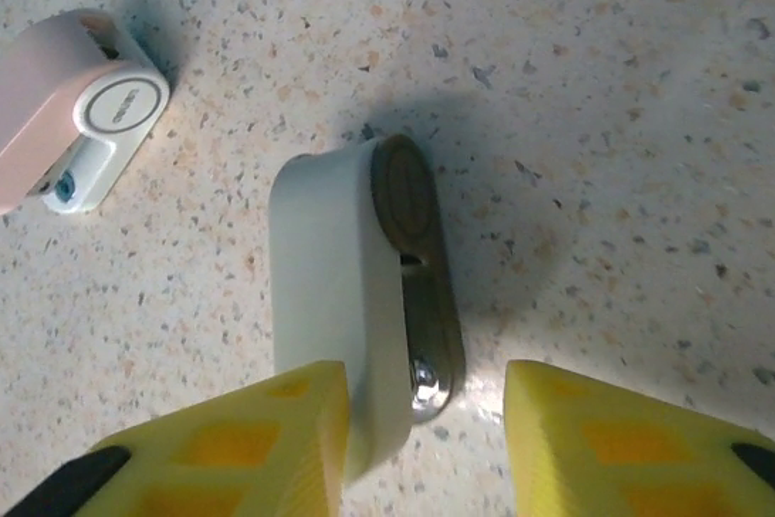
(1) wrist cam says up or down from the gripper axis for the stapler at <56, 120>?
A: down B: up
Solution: B
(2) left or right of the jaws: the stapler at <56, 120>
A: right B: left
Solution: B
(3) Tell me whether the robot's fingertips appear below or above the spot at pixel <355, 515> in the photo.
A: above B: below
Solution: A
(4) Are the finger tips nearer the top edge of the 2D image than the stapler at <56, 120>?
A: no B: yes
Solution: A
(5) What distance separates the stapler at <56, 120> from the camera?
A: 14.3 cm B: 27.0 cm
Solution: A
